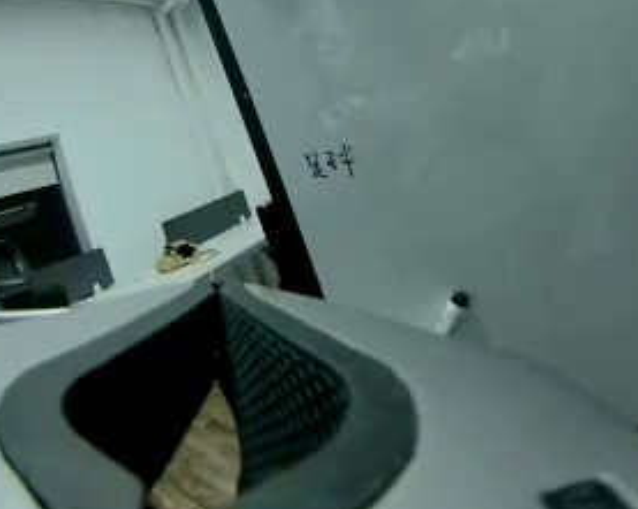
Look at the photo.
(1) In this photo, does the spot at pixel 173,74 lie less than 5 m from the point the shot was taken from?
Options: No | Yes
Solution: Yes
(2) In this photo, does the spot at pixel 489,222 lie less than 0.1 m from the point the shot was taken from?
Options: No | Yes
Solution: No
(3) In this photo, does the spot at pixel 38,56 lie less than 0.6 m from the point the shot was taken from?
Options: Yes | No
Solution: No
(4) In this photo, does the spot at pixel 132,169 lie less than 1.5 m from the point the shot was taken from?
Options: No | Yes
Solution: No
